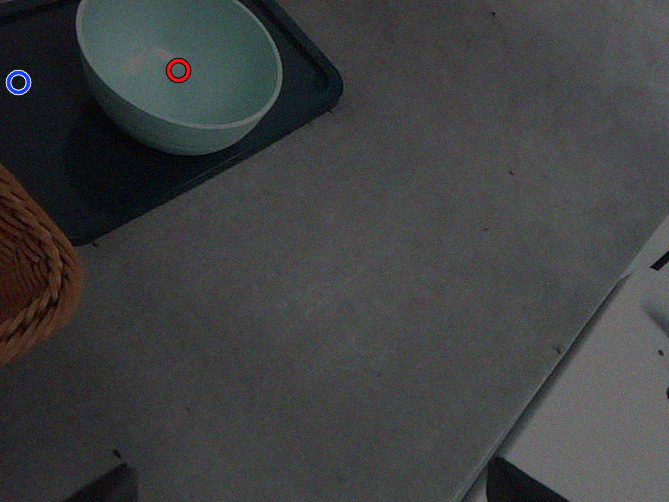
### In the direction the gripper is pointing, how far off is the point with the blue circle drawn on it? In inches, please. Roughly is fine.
12 inches

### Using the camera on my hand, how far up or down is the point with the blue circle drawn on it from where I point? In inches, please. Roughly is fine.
up by 3 inches

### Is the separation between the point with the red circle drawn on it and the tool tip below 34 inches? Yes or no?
yes

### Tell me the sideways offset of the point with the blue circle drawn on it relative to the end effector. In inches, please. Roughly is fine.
left by 7 inches

